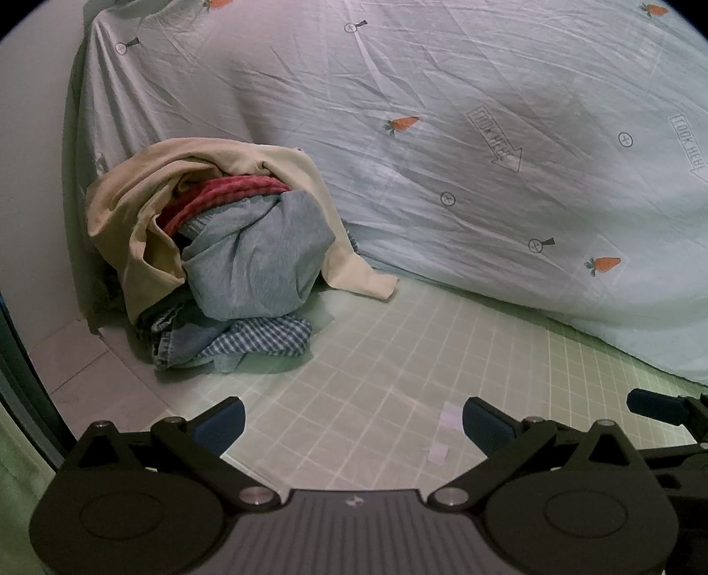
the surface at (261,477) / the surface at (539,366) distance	43.1 cm.
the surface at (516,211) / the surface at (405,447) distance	42.3 cm.
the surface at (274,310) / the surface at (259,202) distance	14.0 cm.
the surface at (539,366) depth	47.1 cm.
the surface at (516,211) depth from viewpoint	49.9 cm.
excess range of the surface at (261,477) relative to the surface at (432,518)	23.2 cm.
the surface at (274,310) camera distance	40.1 cm.
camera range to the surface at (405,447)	33.5 cm.
